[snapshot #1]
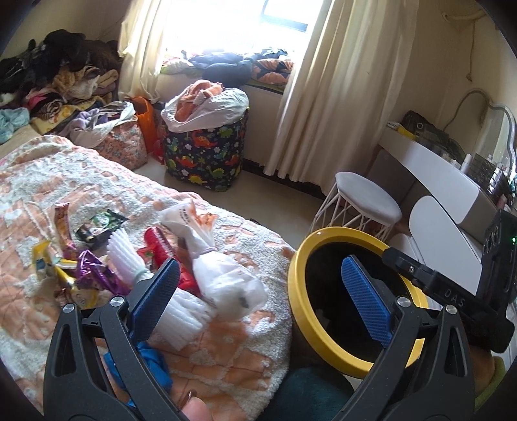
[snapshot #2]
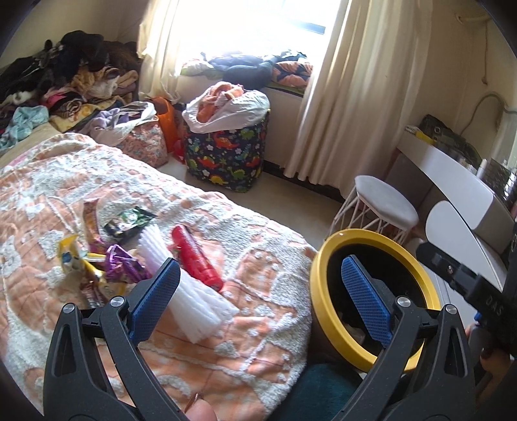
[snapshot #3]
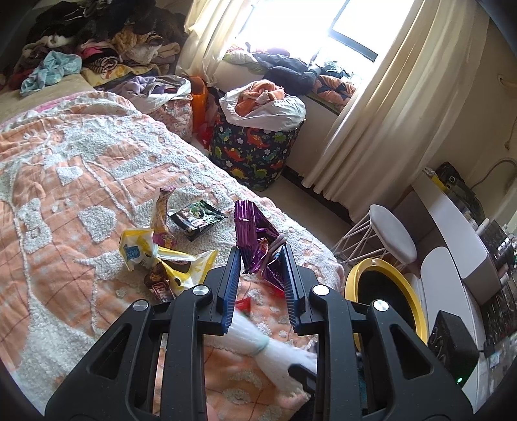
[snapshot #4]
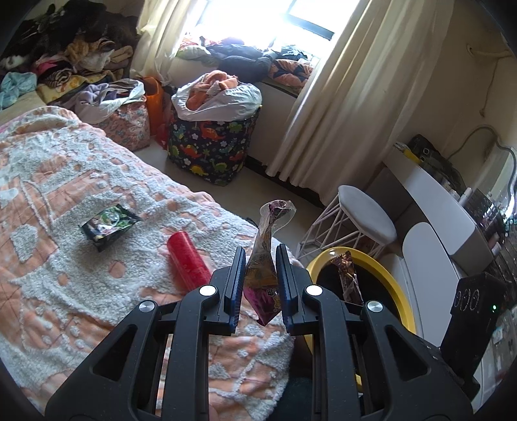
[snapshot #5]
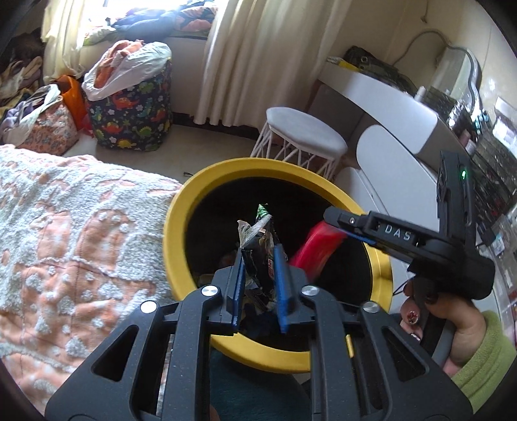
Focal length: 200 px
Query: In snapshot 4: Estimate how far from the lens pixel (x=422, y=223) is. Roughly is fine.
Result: 60 centimeters
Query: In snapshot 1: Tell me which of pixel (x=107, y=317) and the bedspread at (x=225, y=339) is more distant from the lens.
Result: the bedspread at (x=225, y=339)
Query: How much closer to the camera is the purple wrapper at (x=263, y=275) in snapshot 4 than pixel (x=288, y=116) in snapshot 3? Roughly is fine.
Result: 87 centimeters
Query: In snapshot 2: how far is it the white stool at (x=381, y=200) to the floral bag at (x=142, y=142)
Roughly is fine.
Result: 135 centimeters
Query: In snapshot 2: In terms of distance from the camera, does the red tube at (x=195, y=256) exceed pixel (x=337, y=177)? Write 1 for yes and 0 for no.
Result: 0
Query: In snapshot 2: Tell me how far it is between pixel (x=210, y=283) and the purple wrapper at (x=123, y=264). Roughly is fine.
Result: 9 centimeters
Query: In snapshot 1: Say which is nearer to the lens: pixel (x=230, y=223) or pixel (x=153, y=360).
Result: pixel (x=153, y=360)
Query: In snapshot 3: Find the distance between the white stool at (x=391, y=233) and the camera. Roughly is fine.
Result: 73 centimeters
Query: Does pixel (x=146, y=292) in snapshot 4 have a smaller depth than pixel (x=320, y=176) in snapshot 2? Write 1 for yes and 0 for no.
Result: 1
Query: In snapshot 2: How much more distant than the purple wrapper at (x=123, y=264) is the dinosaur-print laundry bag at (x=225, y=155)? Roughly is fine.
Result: 94 centimeters
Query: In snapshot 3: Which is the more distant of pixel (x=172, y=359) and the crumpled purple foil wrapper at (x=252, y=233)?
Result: the crumpled purple foil wrapper at (x=252, y=233)
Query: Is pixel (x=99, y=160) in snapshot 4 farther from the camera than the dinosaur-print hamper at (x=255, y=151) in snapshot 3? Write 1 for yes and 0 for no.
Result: 0
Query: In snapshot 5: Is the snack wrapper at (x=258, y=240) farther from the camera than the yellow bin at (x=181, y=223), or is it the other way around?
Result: the yellow bin
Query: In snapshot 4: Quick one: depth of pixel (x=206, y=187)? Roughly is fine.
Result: 117 centimeters
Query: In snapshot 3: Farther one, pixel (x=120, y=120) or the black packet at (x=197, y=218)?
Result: pixel (x=120, y=120)
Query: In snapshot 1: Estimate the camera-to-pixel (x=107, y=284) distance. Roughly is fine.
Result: 13 centimeters
